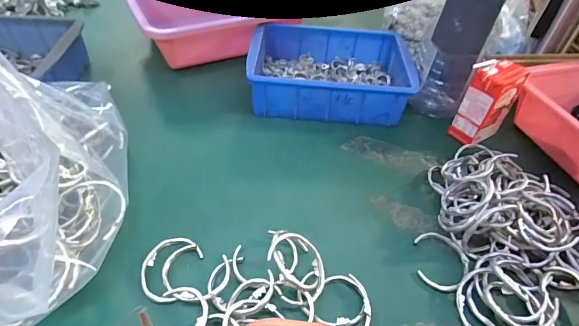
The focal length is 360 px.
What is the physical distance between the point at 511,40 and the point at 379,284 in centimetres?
52.9

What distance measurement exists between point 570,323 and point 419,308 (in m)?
0.145

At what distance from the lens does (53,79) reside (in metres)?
0.494

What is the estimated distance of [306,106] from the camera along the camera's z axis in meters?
0.512

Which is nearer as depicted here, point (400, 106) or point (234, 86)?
point (400, 106)

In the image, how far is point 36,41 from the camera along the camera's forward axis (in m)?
0.574

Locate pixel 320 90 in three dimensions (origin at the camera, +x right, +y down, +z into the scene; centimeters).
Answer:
(4.3, -10.1, 49.6)

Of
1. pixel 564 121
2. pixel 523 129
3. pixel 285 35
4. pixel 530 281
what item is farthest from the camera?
pixel 285 35

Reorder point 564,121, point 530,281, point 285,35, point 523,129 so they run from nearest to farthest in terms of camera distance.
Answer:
point 530,281, point 564,121, point 523,129, point 285,35

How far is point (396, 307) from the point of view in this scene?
0.343 metres

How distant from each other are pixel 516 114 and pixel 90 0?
826 millimetres

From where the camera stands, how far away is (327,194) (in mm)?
434

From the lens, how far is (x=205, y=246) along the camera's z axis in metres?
0.379

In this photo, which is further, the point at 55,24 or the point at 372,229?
the point at 55,24

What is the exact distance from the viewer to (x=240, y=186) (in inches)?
17.12

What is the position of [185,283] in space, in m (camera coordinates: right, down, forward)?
(-0.101, 0.117, 0.348)

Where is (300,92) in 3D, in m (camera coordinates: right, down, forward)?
(0.016, -0.099, 0.499)

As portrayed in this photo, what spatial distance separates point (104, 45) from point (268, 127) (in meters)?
0.364

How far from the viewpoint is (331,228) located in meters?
0.402

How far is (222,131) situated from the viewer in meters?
0.504

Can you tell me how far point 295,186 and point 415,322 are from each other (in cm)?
19.7

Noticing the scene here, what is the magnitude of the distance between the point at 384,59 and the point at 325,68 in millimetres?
103
